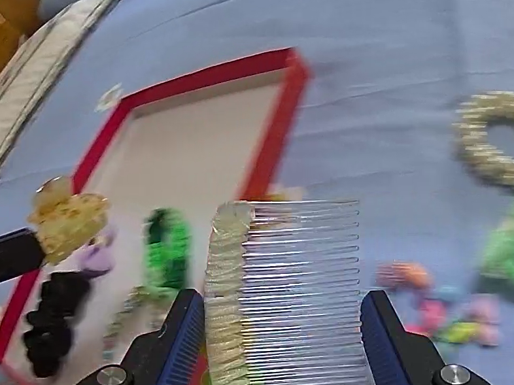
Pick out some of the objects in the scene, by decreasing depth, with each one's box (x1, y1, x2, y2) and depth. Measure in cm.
1. purple hair clip: [75, 223, 116, 279]; 28.8 cm
2. colorful small hair clip: [376, 261, 433, 292]; 17.1 cm
3. colorful small hair clip: [426, 285, 462, 305]; 15.5 cm
4. colorful small hair clip: [419, 298, 447, 336]; 15.3 cm
5. colorful small hair clip: [465, 293, 500, 326]; 14.5 cm

